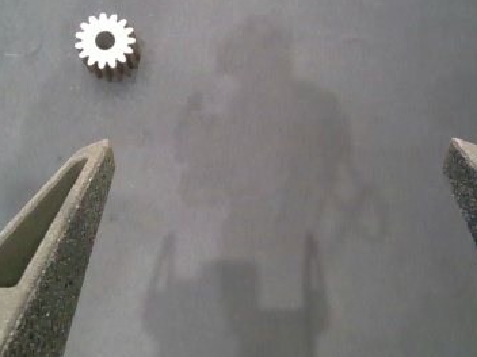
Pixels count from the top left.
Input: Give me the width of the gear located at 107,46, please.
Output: Around 4.2 centimeters
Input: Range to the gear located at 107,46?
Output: Around 32.4 centimeters
